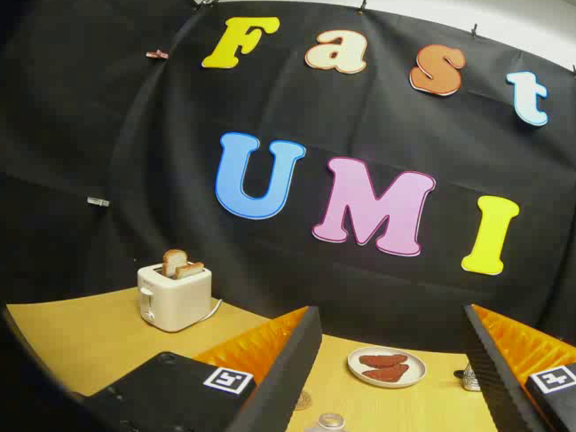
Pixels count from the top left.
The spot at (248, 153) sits 99.9 centimeters from the camera.
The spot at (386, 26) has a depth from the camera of 87.0 centimeters.
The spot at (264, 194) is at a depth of 97.5 centimeters.
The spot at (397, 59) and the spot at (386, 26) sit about 21.4 centimeters from each other.
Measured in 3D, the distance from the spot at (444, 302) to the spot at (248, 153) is 87.0 centimeters.
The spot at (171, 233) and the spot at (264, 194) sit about 45.0 centimeters from each other.
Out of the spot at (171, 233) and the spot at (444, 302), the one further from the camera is the spot at (171, 233).
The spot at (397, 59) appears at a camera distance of 85.2 centimeters.
